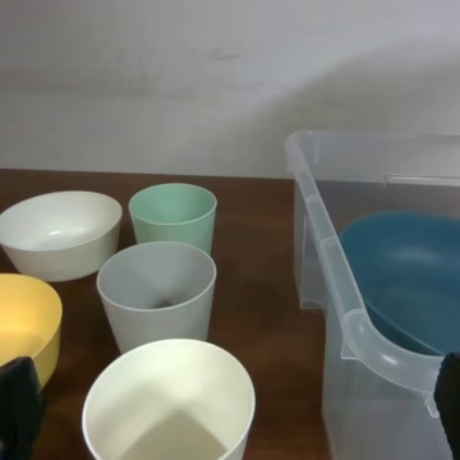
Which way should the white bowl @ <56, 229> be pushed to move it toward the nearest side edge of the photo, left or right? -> Left.
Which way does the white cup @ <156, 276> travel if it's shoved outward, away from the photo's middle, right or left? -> Left.
